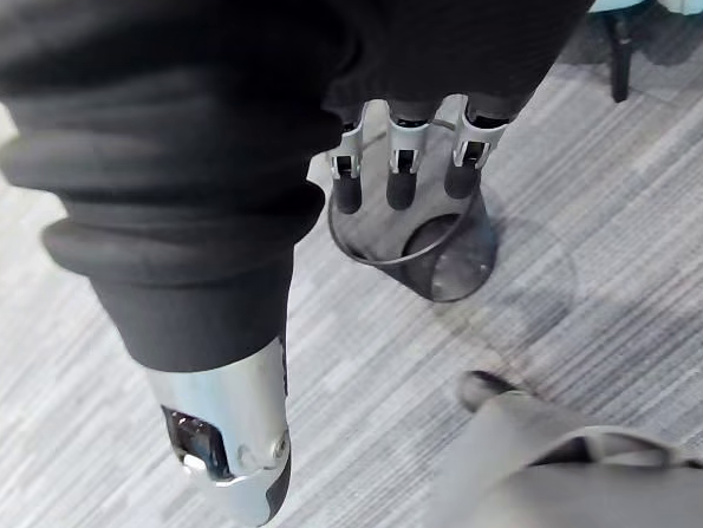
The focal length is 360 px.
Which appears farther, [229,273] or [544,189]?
[544,189]

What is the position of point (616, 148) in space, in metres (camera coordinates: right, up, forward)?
(0.444, 0.195, 0.608)

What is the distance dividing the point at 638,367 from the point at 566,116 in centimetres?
45.2

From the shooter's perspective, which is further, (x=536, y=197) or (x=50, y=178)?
(x=536, y=197)

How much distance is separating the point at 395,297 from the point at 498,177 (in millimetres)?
302

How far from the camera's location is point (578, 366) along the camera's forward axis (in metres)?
0.53

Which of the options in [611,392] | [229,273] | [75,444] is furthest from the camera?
[75,444]

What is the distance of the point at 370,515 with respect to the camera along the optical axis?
58.9 cm

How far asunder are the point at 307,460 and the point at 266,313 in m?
0.67

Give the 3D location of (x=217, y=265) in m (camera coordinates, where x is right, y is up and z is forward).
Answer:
(-0.035, 0.000, 0.092)

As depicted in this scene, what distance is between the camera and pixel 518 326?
585 mm

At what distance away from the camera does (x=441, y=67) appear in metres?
0.08

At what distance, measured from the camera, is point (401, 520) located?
565mm

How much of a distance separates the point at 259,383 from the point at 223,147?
0.08 m

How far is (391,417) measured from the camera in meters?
0.63

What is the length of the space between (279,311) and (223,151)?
0.06 m

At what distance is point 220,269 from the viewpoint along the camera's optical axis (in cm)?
9.3

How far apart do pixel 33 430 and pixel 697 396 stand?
1798 mm

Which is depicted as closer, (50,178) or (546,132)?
(50,178)

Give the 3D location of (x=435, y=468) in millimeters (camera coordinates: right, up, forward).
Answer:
(135, -329, 567)

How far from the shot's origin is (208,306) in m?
0.10

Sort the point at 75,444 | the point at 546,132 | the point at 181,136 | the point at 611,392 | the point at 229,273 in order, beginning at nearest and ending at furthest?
the point at 181,136 < the point at 229,273 < the point at 611,392 < the point at 546,132 < the point at 75,444

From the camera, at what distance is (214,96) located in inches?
2.74
